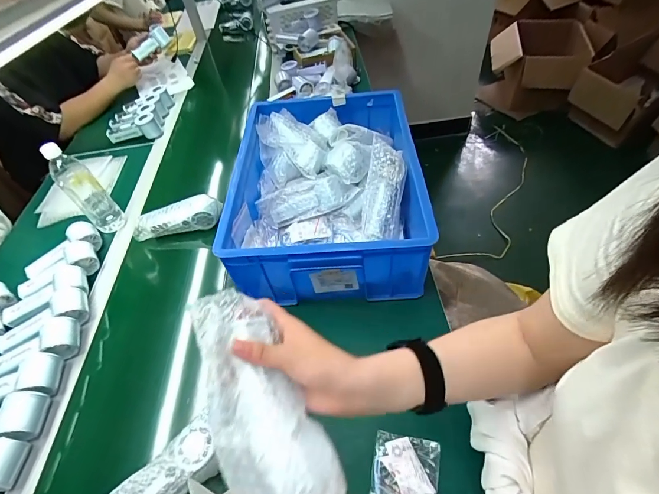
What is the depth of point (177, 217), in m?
0.789
